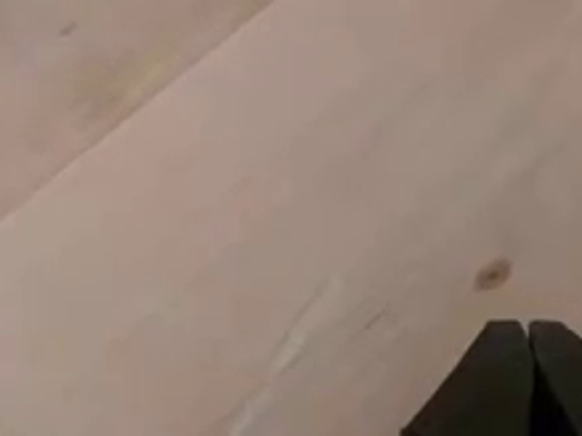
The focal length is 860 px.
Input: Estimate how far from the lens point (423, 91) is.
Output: 5.3in
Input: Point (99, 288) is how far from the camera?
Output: 5.6in
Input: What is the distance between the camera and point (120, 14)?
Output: 5.8in
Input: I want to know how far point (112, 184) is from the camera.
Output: 5.6in
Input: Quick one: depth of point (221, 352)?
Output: 5.3in
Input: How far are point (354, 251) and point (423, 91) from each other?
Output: 1.1in
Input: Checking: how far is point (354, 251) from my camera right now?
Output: 5.2in
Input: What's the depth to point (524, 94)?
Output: 5.1in
